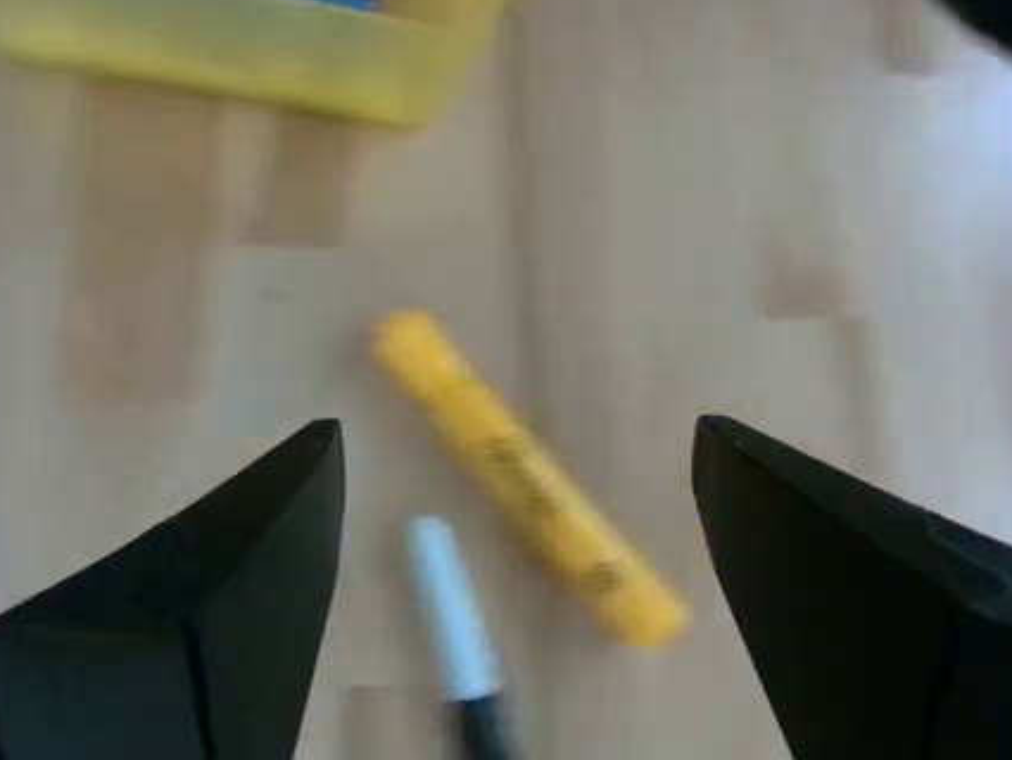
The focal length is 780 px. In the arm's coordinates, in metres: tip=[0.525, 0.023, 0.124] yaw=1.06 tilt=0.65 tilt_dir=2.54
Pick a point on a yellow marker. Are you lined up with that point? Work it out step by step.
Yellow marker: pixel (526, 476)
Going straight down, the gripper lands at: (466, 510)
Error right in the image ≈ 0.016 m
Error up in the image ≈ 0.009 m
Image right, in the arm's axes = (cos(yaw), sin(yaw)) = (cos(1.06), sin(1.06)) = (0.489, 0.872)
Image up, in the arm's axes = (-sin(yaw), cos(yaw)) = (-0.872, 0.489)
Move = error right × image right + error up × image up = 0.016 × (0.489, 0.872) + 0.009 × (-0.872, 0.489) = (0.000, 0.018) m
New position = tip + move = (0.525, 0.023) + (0.000, 0.018) = (0.525, 0.041) m
Distance to move = √(0.000² + 0.018²) = 0.018 m
Lined up (within 0.02 m)? 0.018 < 0.02, so yes
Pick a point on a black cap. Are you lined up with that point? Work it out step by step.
Black cap: pixel (483, 727)
Going straight down, the gripper lands at: (466, 510)
Error right in the image ≈ 0.004 m
Error up in the image ≈ -0.057 m
Image right, in the arm's axes = (cos(yaw), sin(yaw)) = (cos(1.06), sin(1.06)) = (0.489, 0.872)
Image up, in the arm's axes = (-sin(yaw), cos(yaw)) = (-0.872, 0.489)
Move = error right × image right + error up × image up = 0.004 × (0.489, 0.872) + (-0.057) × (-0.872, 0.489) = (0.052, -0.024) m
New position = tip + move = (0.525, 0.023) + (0.052, -0.024) = (0.577, -0.001) m
Distance to move = √(0.052² + (-0.024)²) = 0.057 m
Lined up (within 0.02 m)? 0.057 ≥ 0.02, so no
